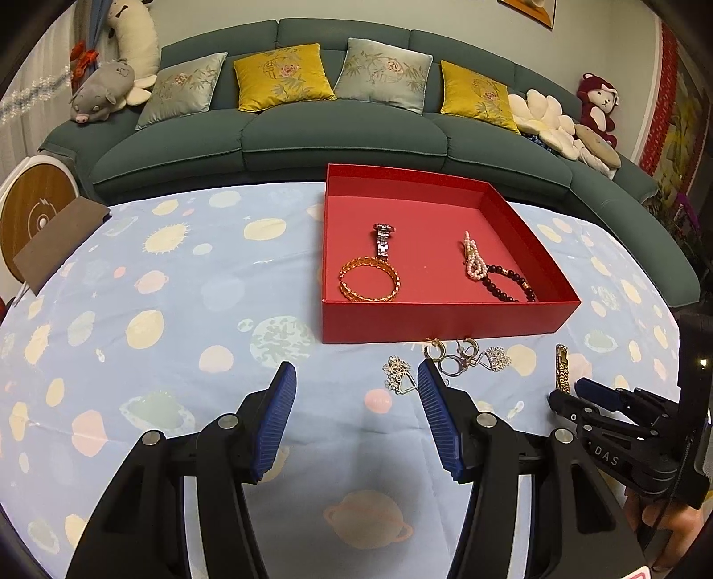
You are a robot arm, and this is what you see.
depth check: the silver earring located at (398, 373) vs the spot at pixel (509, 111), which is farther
the spot at pixel (509, 111)

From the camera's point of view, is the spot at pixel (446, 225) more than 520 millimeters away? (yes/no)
no

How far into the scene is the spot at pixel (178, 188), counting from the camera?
roughly 78.9 centimeters

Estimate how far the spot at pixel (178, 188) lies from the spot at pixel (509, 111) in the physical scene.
roughly 153.2 centimeters

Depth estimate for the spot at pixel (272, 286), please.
roughly 24.5 centimeters

